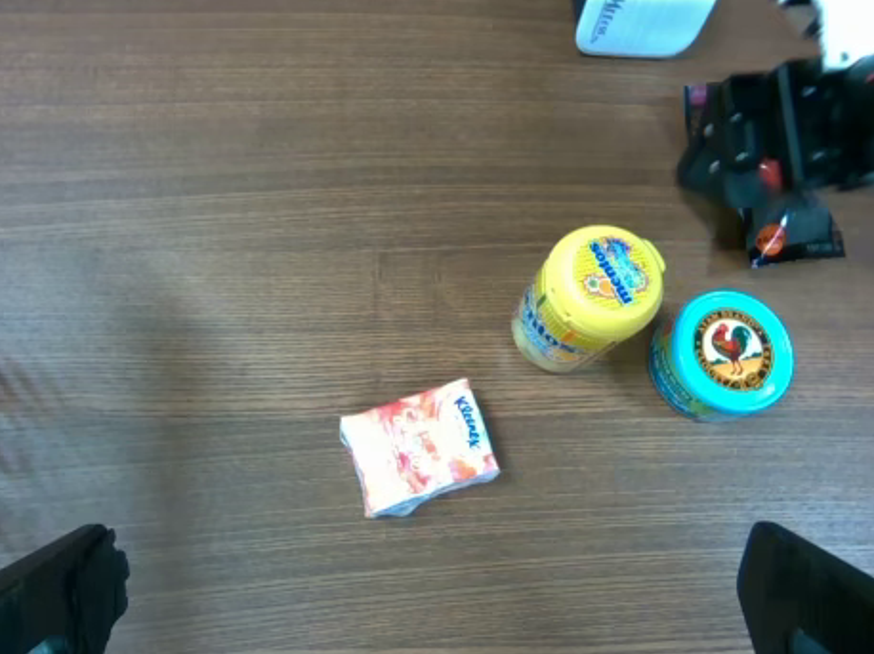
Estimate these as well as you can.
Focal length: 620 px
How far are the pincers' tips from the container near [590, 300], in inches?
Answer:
Roughly 8.2 inches
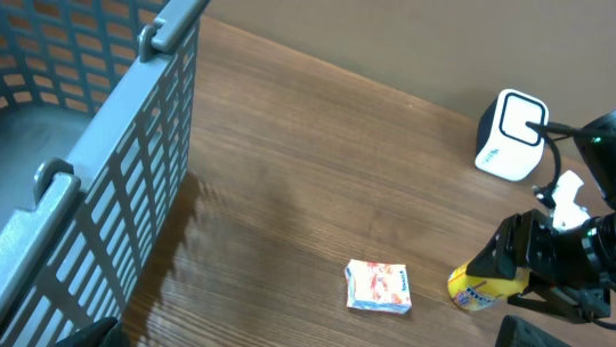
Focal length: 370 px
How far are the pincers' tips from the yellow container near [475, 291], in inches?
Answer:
Roughly 15.0 inches
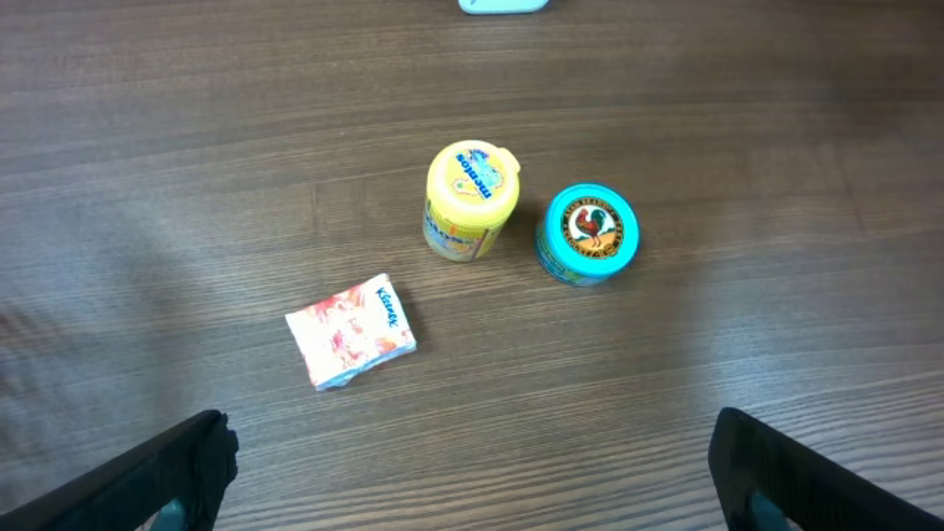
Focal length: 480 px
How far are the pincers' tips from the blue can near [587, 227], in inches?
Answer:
Roughly 11.1 inches
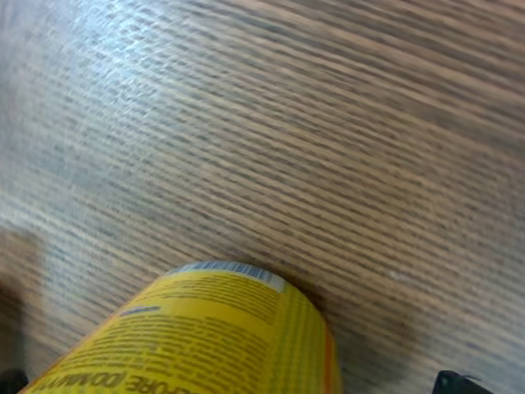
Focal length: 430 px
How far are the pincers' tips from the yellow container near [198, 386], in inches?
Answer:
Roughly 1.5 inches
